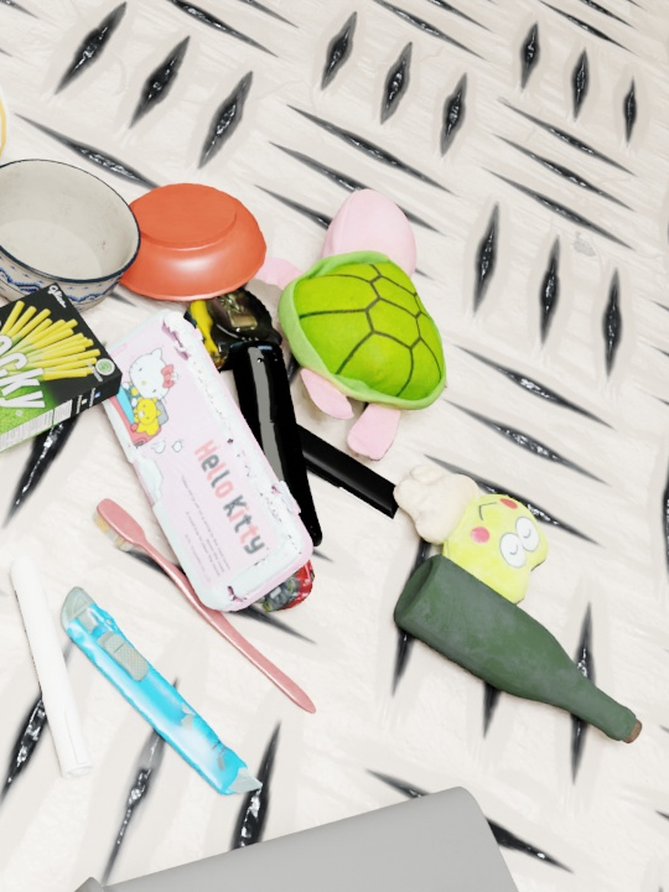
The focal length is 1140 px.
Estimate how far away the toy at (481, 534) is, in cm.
79.7
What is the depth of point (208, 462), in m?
0.695
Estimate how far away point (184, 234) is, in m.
0.825
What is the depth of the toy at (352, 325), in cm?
85.3
